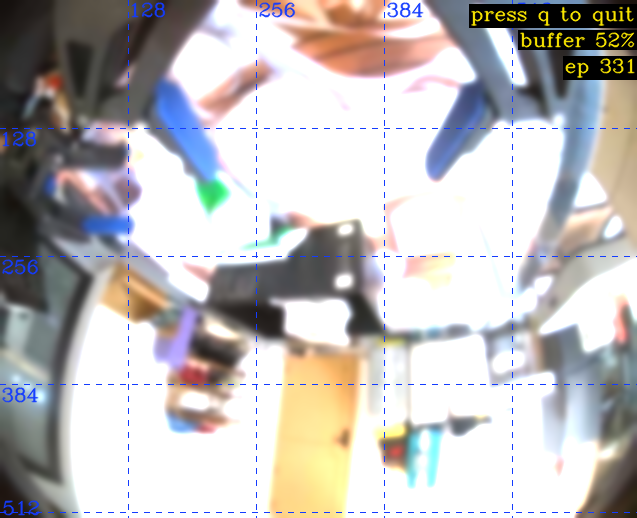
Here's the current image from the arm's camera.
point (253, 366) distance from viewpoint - 229.4 cm
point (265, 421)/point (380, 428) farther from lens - point (265, 421)
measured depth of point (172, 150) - 7.9 cm
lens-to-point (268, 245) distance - 18.1 cm
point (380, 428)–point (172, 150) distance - 224.0 cm
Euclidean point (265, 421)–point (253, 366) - 67.4 cm
